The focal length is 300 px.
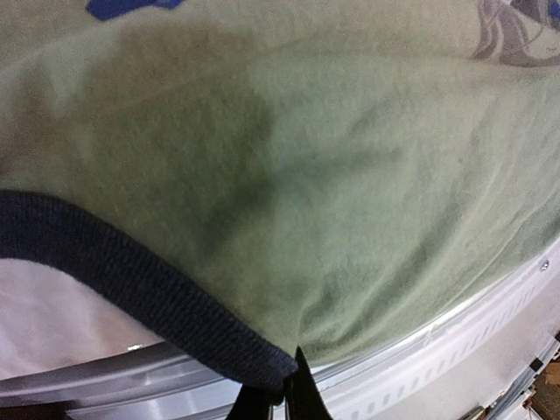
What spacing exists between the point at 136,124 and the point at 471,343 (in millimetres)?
224

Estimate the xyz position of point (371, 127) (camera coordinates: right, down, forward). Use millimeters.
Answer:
(25, -21, 76)

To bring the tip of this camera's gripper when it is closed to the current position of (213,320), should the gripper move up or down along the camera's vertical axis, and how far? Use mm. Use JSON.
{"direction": "up", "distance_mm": 22}

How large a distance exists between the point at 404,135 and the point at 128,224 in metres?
0.078

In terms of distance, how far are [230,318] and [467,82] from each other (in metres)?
0.106

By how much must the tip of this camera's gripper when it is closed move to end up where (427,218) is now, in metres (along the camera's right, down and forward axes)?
(0.052, -0.048, 0.002)

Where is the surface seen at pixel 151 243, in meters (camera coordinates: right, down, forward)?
(-0.031, 0.009, 0.068)

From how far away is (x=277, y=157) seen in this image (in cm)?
7.1

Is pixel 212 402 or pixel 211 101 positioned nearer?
pixel 211 101

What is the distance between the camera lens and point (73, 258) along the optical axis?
61 mm

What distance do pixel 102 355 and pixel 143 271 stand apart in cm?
4.3

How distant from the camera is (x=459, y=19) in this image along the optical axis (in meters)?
0.071

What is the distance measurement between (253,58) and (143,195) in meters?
0.040

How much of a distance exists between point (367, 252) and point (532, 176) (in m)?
0.110

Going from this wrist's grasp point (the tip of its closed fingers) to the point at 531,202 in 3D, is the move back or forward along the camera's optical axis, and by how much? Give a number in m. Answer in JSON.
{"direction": "forward", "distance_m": 0.026}

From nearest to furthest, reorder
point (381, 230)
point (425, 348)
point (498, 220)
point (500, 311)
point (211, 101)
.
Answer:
1. point (211, 101)
2. point (381, 230)
3. point (498, 220)
4. point (425, 348)
5. point (500, 311)

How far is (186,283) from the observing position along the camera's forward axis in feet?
0.234

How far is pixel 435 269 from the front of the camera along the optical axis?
0.331ft

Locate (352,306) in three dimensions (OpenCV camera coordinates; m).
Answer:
(0.024, 0.033, 0.092)

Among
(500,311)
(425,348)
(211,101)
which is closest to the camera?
(211,101)

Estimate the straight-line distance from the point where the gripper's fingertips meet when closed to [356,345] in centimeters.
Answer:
3.0

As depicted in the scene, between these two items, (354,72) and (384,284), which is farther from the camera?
(384,284)

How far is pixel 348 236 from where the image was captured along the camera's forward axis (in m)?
0.086

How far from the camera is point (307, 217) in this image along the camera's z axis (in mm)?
80

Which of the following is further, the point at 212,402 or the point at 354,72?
the point at 212,402

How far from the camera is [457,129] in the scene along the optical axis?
0.087m

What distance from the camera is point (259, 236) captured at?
77 mm
